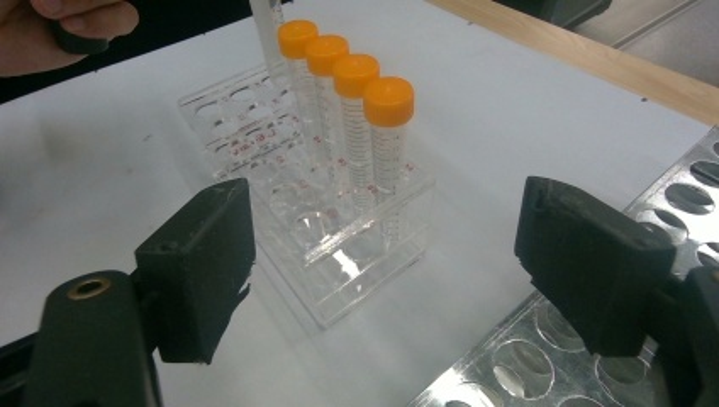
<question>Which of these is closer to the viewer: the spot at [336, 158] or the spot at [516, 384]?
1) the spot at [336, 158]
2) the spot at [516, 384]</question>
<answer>2</answer>
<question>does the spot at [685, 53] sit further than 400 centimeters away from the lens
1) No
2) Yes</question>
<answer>1</answer>
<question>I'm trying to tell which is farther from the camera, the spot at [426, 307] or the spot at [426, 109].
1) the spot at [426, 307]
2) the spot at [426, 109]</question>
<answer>2</answer>
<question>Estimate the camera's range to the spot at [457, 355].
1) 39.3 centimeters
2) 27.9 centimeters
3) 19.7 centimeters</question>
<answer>3</answer>
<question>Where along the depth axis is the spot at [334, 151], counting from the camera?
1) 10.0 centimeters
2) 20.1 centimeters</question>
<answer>2</answer>
